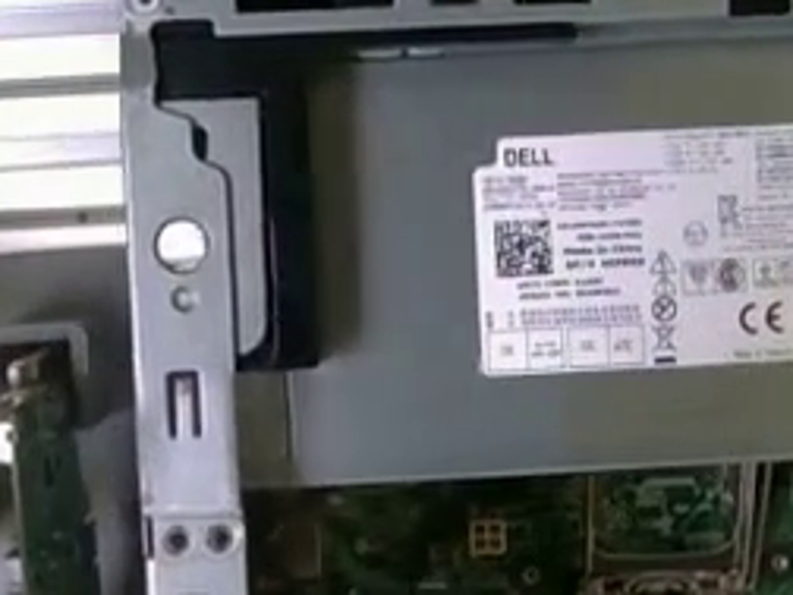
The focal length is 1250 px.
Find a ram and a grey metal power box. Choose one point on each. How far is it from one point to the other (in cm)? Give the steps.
Ram: at (48, 561), depth ≈ 31.0 cm
Grey metal power box: at (637, 275), depth ≈ 22.4 cm
Offset across the image ≈ 14.3 cm
Depth offset = 31.0 − 22.4 = 8.6 cm
Straight-line distance = √(offset across the image² + depth offset²) = √(14.3² + 8.6²) = 16.7 cm
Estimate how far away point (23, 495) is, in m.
0.298
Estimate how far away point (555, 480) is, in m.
0.367
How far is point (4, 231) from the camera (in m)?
0.377
